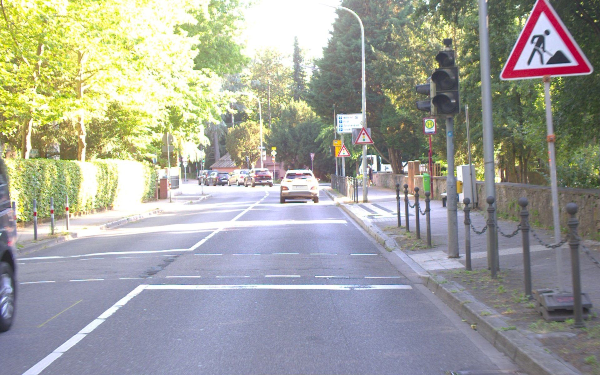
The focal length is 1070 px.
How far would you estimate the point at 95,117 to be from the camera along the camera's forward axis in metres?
45.0

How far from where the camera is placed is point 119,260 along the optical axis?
19.1 metres

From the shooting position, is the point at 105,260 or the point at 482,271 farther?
the point at 105,260

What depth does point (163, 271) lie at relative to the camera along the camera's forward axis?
16583mm

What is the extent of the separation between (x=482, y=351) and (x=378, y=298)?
375 centimetres

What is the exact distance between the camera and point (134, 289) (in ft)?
45.9

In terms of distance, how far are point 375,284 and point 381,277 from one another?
876mm

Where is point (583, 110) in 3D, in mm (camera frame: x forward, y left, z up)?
(25599, -6839, 1743)

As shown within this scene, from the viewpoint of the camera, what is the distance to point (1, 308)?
1020cm

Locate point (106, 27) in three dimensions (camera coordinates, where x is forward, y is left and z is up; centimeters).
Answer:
(3672, 656, 534)

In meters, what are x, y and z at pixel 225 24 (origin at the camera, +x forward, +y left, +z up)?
(71.32, 4.85, 10.53)

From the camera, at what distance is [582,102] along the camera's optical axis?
2479 centimetres

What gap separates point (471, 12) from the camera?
2522cm

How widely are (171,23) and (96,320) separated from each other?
33.4 m

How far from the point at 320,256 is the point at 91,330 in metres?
9.21

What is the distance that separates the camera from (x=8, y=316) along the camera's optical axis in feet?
35.0

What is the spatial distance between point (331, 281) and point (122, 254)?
6.87 m

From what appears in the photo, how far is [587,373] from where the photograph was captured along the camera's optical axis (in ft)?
24.9

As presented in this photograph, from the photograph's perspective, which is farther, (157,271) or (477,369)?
(157,271)

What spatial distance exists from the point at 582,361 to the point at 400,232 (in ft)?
53.5

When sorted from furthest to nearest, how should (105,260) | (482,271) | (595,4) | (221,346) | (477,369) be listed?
(595,4), (105,260), (482,271), (221,346), (477,369)

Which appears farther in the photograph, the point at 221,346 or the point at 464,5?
the point at 464,5

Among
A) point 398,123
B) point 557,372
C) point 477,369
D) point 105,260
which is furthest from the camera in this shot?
point 398,123
